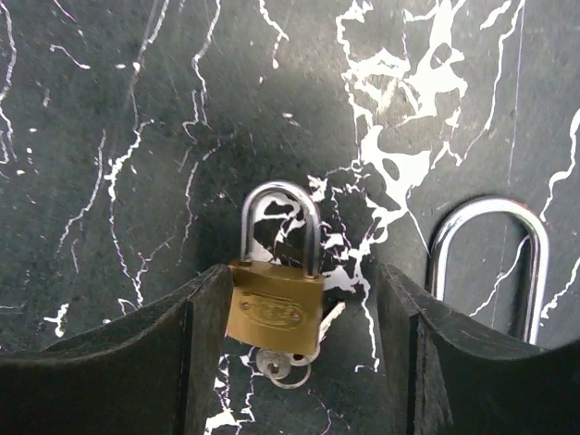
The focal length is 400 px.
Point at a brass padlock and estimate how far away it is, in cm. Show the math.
Position in the image: (277, 291)
Endpoints: (273, 349), (282, 181)
Size in the image = √((282 - 273)² + (349 - 181)²) = 168 px
Actual size ≈ 6.2 cm
Distance = focal length × actual size / size in the image = 400 × 6.2 / 168 = 14.8 cm
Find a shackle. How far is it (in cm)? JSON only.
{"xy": [485, 205], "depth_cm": 15.2}
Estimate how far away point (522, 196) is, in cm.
15.7
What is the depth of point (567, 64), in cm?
14.3
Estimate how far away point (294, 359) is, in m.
0.17
